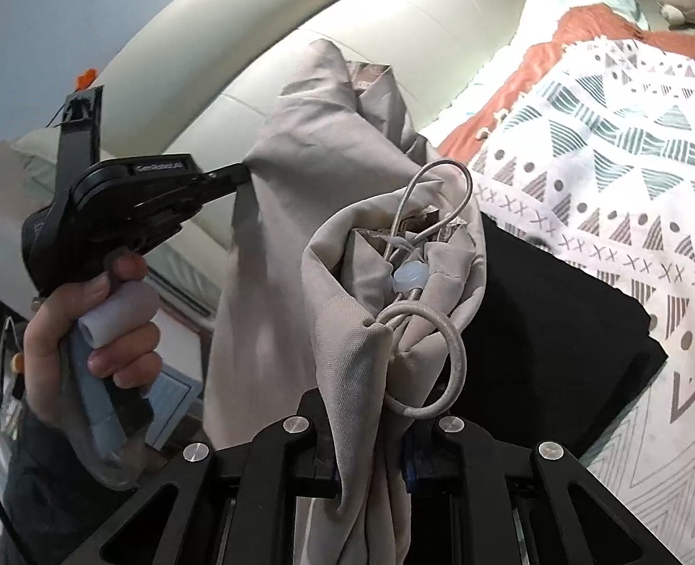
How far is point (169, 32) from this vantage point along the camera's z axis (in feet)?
1.418

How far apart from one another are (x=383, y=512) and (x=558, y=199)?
0.389 m

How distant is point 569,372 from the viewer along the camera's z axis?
173 millimetres

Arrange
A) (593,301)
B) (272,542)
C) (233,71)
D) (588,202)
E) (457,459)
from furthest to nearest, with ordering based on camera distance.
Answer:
1. (233,71)
2. (588,202)
3. (593,301)
4. (457,459)
5. (272,542)

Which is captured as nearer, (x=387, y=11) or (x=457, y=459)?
(x=457, y=459)

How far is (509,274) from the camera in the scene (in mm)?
251

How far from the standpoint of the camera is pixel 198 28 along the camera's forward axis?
44.7cm

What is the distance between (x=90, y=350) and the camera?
116 mm

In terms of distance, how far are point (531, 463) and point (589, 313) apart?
0.597 ft

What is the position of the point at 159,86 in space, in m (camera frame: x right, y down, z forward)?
(-0.361, -0.364, 0.464)

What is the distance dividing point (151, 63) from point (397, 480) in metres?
0.714

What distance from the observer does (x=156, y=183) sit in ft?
0.447

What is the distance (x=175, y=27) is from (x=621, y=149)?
80.0 cm

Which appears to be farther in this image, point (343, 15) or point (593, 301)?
point (343, 15)

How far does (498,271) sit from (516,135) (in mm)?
243

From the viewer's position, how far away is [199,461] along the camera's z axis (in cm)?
6.3

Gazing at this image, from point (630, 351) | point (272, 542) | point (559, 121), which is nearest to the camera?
point (272, 542)

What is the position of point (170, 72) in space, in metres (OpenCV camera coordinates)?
(-0.342, -0.392, 0.462)

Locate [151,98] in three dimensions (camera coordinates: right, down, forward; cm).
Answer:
(-37.5, -34.0, 46.7)

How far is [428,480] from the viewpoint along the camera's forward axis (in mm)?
64

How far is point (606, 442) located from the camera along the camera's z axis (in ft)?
0.580

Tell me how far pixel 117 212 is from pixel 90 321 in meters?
0.051
